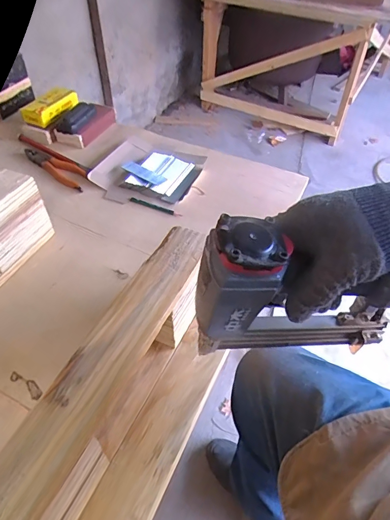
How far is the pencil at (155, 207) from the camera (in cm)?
71.5
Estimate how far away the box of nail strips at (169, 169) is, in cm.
75.8
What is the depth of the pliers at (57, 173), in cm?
78.0
